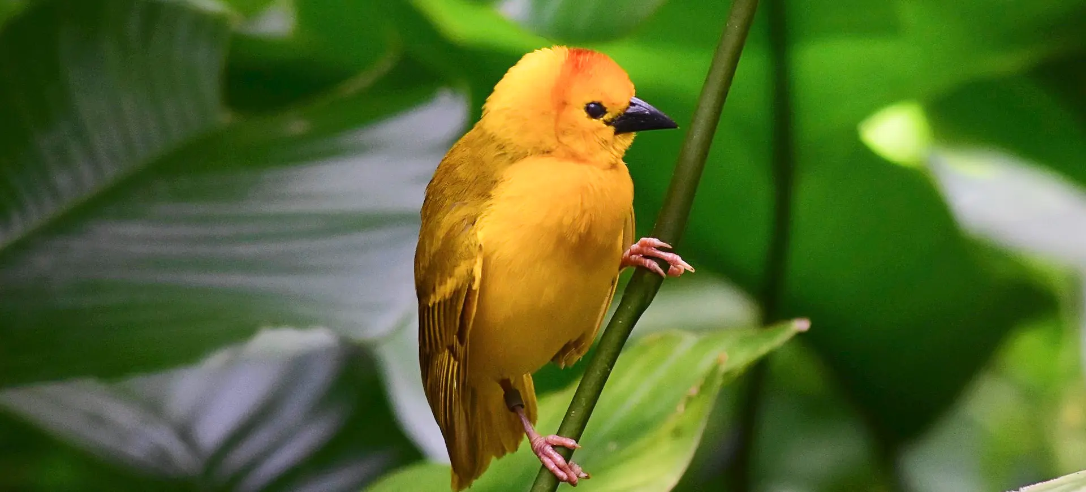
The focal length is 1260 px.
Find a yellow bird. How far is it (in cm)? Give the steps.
Location: (526, 249)
Edge pixels: (457, 490), (581, 50)
Size in the image = √((581 − 457)² + (490 − 50)²) = 457 px
True size ≈ 12.3 cm
Depth = focal length × true size ÷ size in the image = 1260 × 12.3 ÷ 457 = 33.9 cm
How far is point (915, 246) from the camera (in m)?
0.448
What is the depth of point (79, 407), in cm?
45.6
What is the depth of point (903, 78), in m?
0.424
